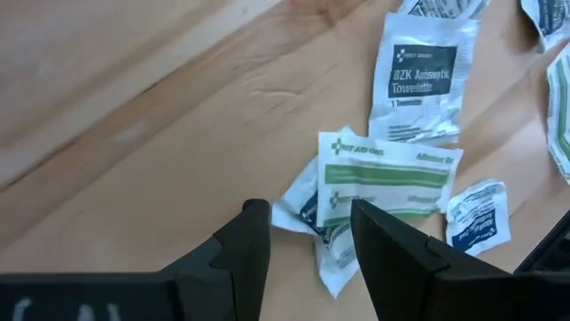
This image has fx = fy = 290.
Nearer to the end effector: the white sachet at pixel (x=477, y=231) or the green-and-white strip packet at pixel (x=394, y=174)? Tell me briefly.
Nearer: the green-and-white strip packet
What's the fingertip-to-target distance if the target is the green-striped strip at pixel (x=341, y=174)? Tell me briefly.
My estimate: 0.7 inches.
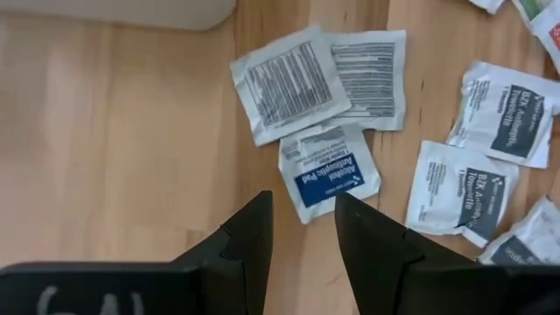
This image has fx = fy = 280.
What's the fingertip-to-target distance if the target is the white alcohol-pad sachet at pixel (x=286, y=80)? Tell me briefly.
My estimate: 3.1 inches.
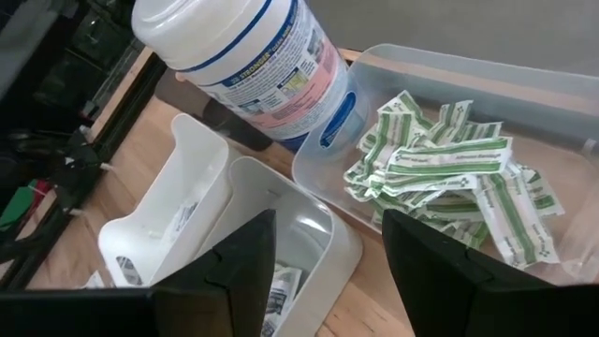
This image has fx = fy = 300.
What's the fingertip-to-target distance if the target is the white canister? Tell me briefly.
My estimate: 5.3 inches.
